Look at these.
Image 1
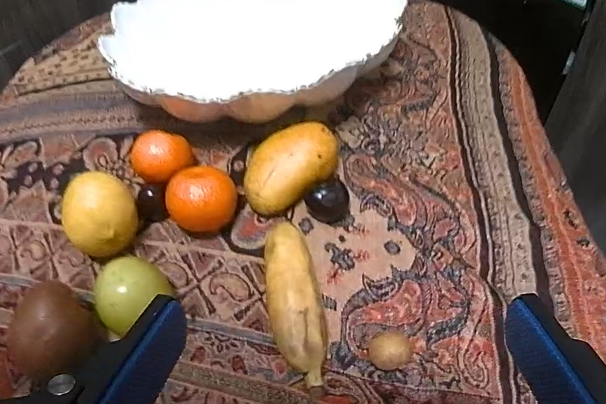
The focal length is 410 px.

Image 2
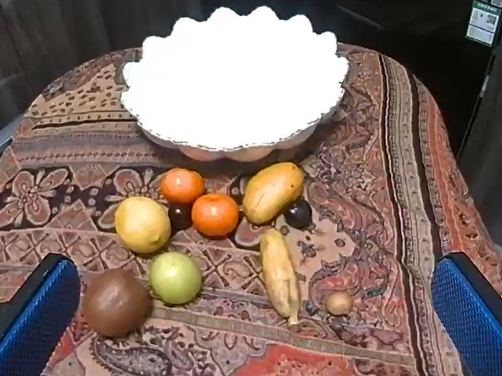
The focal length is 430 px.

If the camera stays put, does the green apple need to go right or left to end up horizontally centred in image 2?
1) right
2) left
1) right

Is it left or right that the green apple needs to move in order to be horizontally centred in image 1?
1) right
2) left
1) right

